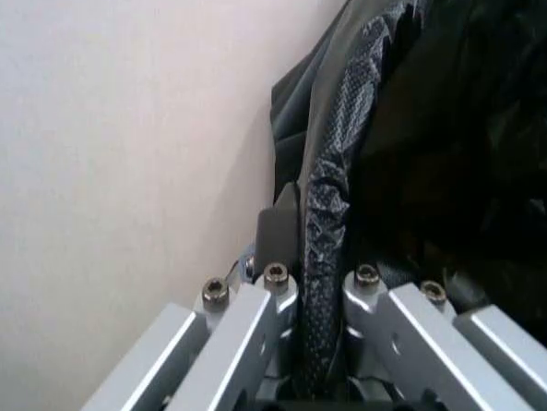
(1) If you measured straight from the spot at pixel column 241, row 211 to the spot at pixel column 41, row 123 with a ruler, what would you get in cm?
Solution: 24.4
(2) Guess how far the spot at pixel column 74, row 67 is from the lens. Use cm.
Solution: 33.5
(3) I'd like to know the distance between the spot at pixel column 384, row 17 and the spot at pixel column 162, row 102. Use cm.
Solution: 31.2
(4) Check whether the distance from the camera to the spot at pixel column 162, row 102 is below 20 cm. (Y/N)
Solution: N
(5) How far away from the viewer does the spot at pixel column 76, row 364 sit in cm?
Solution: 42.3
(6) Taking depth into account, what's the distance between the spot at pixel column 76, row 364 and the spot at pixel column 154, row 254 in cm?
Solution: 16.7
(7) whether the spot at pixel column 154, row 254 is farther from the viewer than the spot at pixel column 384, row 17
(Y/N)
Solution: Y
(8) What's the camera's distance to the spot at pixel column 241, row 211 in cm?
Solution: 41.3
